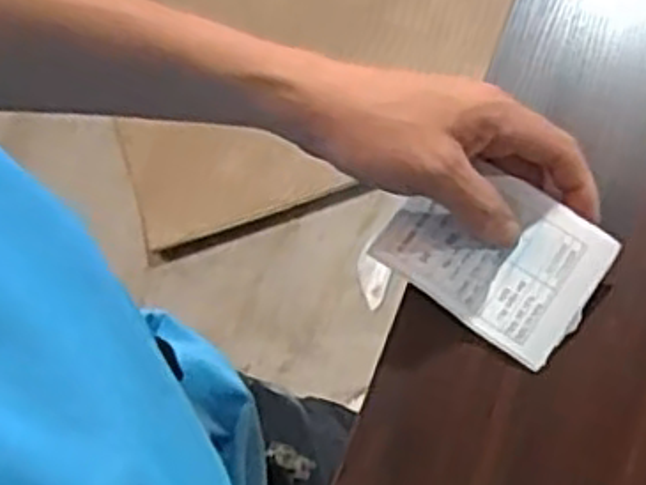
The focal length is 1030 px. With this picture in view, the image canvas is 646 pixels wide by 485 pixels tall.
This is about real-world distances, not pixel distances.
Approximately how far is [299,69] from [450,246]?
0.116 m

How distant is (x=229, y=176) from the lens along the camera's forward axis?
165.2cm

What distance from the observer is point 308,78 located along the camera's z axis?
1.598 feet

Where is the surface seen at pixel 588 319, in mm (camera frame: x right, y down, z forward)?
(137, 40, 513)

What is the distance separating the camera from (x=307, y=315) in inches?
63.30

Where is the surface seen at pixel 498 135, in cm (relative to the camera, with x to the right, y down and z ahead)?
(8.6, -5.2, 49.3)

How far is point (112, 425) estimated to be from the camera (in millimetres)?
401

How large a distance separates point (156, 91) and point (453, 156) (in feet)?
0.473

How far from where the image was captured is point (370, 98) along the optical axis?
48.2cm

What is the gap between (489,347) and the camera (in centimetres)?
51.2

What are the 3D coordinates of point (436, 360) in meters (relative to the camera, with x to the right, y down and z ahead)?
(0.058, 0.059, 0.511)

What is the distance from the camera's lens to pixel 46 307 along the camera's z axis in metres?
0.386

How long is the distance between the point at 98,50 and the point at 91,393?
0.172m

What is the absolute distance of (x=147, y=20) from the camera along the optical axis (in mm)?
488

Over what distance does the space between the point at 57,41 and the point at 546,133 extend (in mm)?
230

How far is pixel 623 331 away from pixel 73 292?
270mm

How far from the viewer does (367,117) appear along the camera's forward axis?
0.480m
